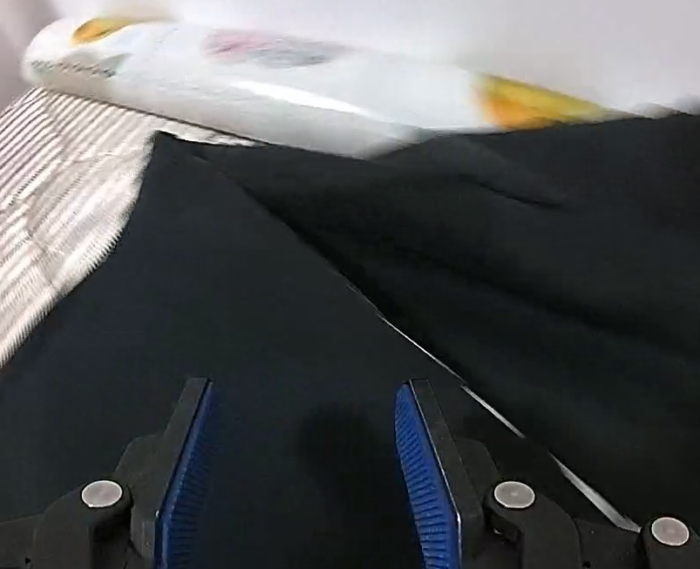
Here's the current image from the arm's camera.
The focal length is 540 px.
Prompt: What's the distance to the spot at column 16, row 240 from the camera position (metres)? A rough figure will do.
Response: ~0.20 m.

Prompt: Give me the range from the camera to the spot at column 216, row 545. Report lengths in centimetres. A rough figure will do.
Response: ~13 cm.

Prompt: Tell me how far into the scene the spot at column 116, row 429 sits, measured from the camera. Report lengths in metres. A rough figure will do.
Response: ~0.15 m.

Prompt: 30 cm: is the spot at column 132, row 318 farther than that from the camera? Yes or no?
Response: No.

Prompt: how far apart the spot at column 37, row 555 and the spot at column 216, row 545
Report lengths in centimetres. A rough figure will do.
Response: ~8 cm.

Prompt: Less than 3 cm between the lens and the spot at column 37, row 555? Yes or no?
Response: No.

